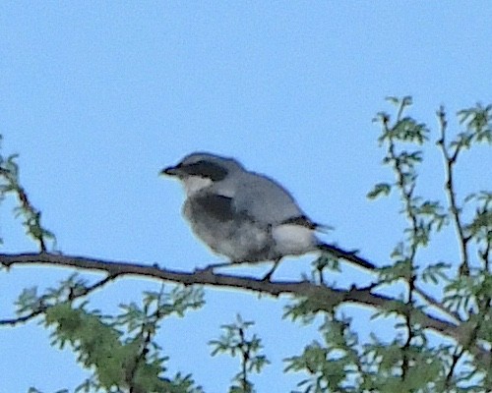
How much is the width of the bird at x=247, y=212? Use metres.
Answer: About 0.09 m.
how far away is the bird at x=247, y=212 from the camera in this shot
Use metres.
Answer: About 1.73 m.
